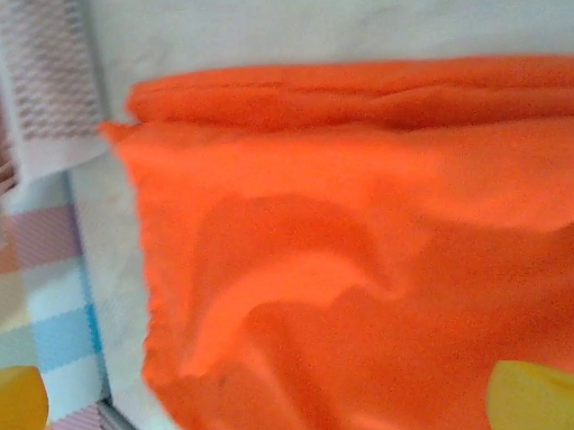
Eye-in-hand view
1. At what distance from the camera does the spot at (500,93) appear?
Around 171 mm.
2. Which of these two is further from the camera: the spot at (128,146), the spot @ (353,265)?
The spot at (128,146) is the farther one.
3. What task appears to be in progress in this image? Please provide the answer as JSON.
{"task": "handling or folding a piece of fabric"}
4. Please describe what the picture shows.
The picture shows a bright orange piece of fabric lying on a pale surface, with checked and patterned fabric at the left and yellow gripper fingertips at the lower corners.
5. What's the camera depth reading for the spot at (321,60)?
Close to 247 mm.
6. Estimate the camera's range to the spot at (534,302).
Somewhere near 173 mm.
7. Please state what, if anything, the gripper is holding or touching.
The gripper does not appear to be holding anything.
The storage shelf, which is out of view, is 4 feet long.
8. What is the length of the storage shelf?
4 feet
